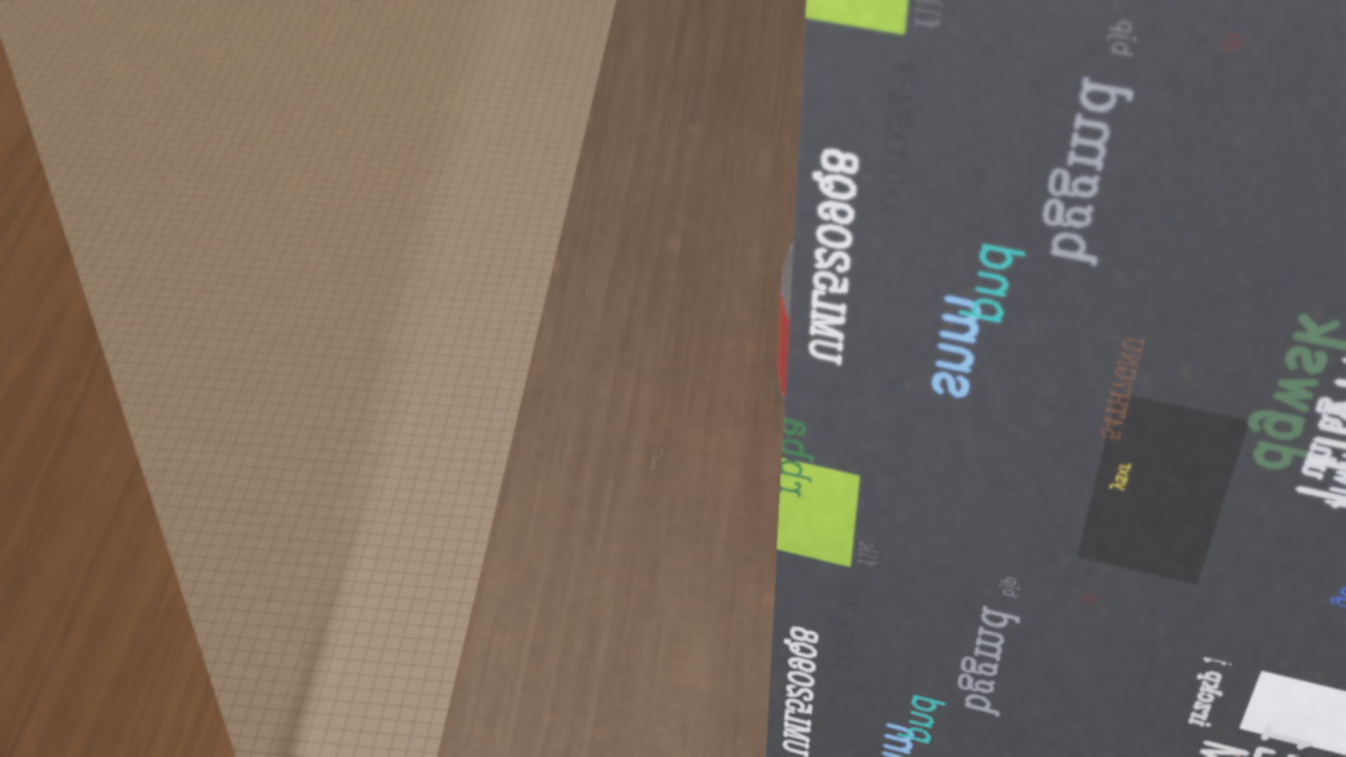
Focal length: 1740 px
(1) depth of pixel (955, 69)
(A) 29 cm
(B) 10 cm
(C) 48 cm
(D) 17 cm
Solution: D
(2) Please report the distance between the lens and pixel (707, 265).
(A) 145 cm
(B) 45 cm
(C) 260 cm
(D) 81 cm
Solution: B
(3) Distance from camera to pixel (903, 152): does it exceed 8 cm?
(A) Yes
(B) No
Solution: A
(4) Report the depth value at pixel (589, 454).
(A) 67 cm
(B) 24 cm
(C) 41 cm
(D) 112 cm
Solution: C
(5) how far away is pixel (650, 506) from the camera in this shot
(A) 39 cm
(B) 57 cm
(C) 83 cm
(D) 121 cm
Solution: A
(6) Pixel (649, 463) and pixel (707, 265): distance?
(A) 11 cm
(B) 5 cm
(C) 7 cm
Solution: C
